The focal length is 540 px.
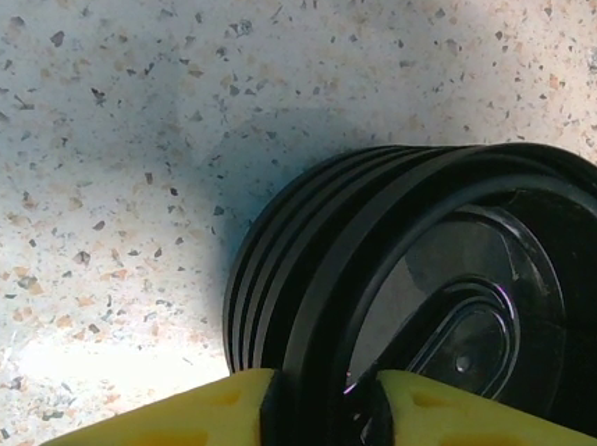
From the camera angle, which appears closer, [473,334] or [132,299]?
[473,334]

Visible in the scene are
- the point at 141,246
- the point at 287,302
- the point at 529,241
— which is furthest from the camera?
the point at 141,246

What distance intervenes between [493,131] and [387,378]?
0.360 feet

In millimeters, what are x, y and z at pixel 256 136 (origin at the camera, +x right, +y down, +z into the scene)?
(-11, -23, 146)

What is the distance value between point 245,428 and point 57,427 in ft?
0.33

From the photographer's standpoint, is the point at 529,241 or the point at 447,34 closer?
the point at 529,241

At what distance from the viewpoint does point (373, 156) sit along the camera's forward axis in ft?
0.41

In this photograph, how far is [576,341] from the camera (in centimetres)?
12.7

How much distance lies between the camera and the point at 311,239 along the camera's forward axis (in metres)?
0.10

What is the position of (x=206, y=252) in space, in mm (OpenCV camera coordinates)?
(-25, 8, 149)

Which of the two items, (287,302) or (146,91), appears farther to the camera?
(146,91)

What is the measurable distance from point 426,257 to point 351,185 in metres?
0.03

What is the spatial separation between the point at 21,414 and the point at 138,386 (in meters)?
0.03

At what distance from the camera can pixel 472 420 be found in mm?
71

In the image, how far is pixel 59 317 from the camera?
0.14 meters

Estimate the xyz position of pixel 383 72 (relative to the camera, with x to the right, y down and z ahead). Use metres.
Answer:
(0.024, -0.043, 0.152)

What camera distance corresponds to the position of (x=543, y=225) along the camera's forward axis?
11.6cm

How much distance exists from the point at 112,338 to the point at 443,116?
114mm

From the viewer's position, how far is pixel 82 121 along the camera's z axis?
0.434 feet

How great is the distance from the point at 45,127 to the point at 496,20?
130 mm

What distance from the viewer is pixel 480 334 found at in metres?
0.12

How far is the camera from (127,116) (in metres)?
0.14

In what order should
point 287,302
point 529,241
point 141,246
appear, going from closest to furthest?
point 287,302 < point 529,241 < point 141,246
